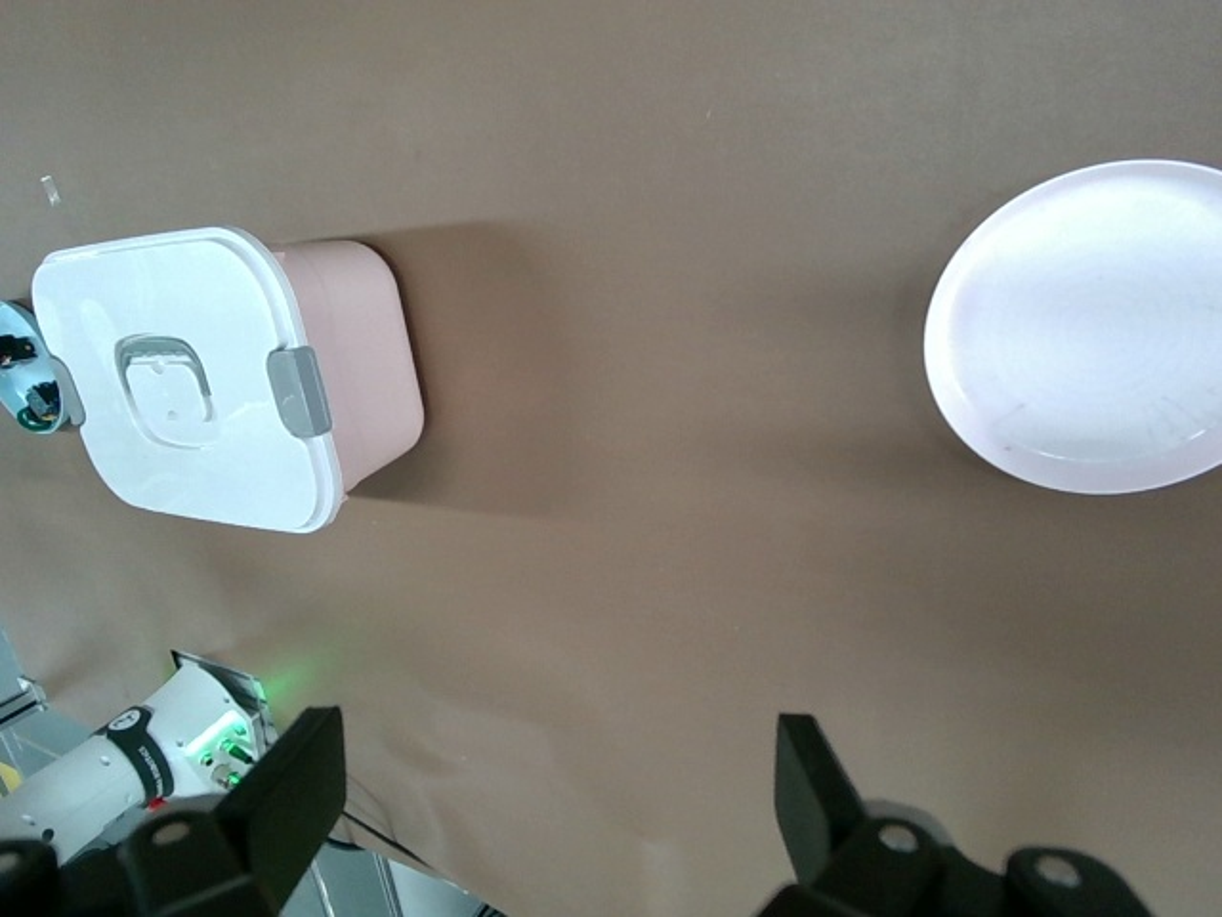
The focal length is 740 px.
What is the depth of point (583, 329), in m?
0.576
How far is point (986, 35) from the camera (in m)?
0.395
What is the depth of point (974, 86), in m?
0.405
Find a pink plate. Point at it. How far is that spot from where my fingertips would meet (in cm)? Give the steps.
Where the fingertips would meet: at (567, 730), depth ~ 16.4 cm
Pink plate: at (1091, 325), depth ~ 41.3 cm
Forward = object depth - fingertip depth = 41.3 - 16.4 = 24.9 cm
Right of the fingertips ~ 27.9 cm
Down from the fingertips ~ -13.6 cm
Total distance = sqrt(forward**2 + right**2 + down**2) = sqrt(24.9**2 + 27.9**2 + (-13.6)**2) = 39.8 cm
